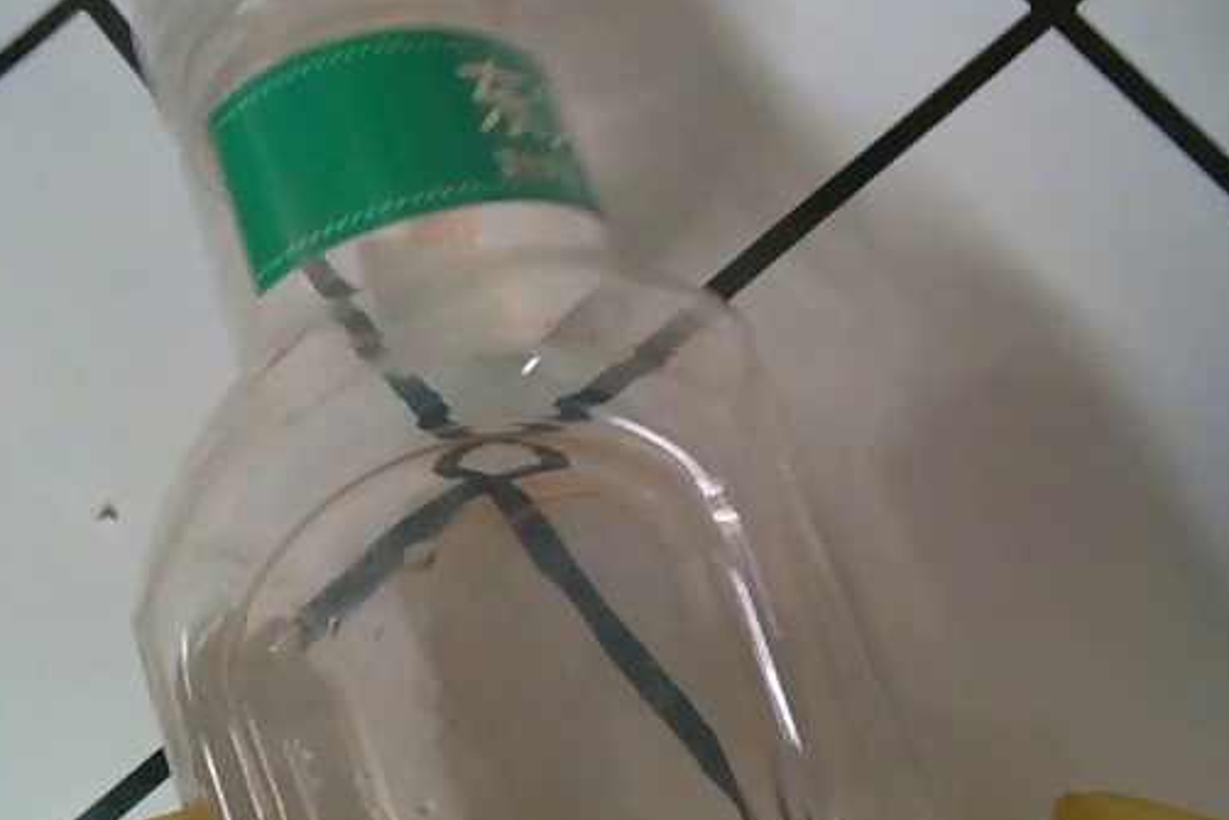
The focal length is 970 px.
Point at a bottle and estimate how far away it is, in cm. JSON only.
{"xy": [532, 728], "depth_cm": 12.1}
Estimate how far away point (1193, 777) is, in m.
0.116
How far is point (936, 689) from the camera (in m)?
0.121
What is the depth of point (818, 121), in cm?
13.1
